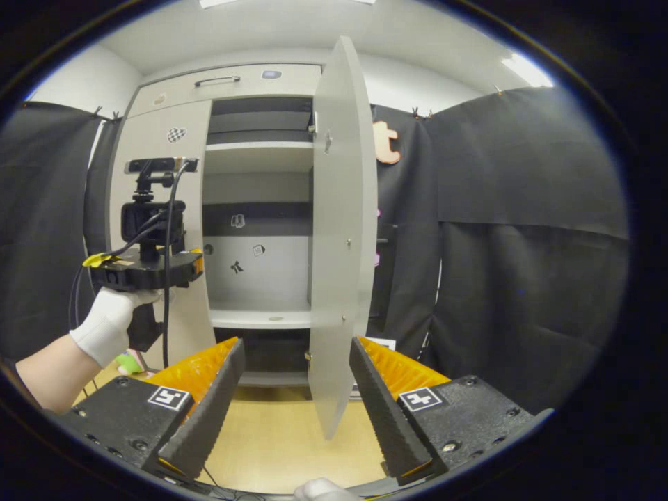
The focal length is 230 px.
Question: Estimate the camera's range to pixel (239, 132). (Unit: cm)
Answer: 65.4 centimeters.

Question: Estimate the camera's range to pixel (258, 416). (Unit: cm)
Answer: 48.6 centimeters.

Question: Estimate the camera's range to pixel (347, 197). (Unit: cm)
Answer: 23.4 centimeters.

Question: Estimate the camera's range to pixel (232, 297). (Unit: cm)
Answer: 79.4 centimeters.

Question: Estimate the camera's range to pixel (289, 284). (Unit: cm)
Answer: 83.5 centimeters.

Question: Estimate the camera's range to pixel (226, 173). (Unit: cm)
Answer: 69.2 centimeters.

